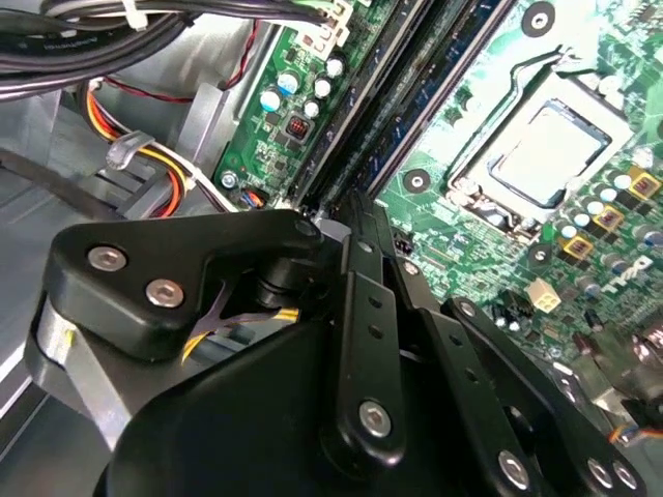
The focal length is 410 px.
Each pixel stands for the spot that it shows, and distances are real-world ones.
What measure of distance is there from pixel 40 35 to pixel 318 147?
0.093 meters

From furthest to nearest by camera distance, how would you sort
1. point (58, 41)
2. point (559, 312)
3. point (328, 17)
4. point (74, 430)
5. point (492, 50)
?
point (559, 312), point (74, 430), point (492, 50), point (328, 17), point (58, 41)

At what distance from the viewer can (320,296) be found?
0.377ft

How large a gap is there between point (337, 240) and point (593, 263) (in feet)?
0.486

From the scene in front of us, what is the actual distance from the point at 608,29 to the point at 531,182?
61 mm

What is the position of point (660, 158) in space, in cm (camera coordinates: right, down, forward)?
(14.2, -3.7, 17.4)

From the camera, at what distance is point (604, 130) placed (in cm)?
16.3

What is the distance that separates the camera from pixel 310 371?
77 millimetres

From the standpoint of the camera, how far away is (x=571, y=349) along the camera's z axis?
235mm

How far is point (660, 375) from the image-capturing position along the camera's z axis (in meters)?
0.205

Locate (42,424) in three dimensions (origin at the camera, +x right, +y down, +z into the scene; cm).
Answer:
(-11.9, 7.4, 16.8)

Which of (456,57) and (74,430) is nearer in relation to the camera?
(456,57)

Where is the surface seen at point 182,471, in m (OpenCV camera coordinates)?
(-0.019, 0.029, 0.052)

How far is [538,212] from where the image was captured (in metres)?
0.184

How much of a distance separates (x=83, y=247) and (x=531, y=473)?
87 millimetres

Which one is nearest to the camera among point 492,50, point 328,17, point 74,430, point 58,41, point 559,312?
point 58,41

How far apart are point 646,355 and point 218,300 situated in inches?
9.12

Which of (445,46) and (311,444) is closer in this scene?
(311,444)

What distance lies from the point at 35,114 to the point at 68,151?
2.5 cm

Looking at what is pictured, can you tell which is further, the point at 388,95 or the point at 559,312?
the point at 559,312

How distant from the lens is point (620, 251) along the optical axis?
0.199 metres

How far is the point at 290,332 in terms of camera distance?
85mm

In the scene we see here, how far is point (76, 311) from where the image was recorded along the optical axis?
71 mm
